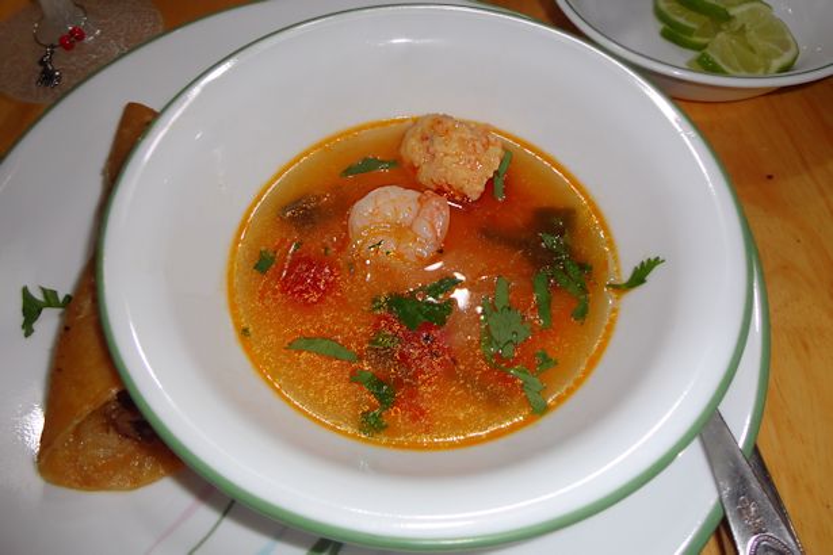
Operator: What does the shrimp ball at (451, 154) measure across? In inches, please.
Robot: 1.3
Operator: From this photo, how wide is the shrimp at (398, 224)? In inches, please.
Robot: 1.3
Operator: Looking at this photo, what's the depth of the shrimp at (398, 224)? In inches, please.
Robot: 14.1
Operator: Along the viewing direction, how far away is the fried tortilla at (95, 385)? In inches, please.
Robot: 12.3
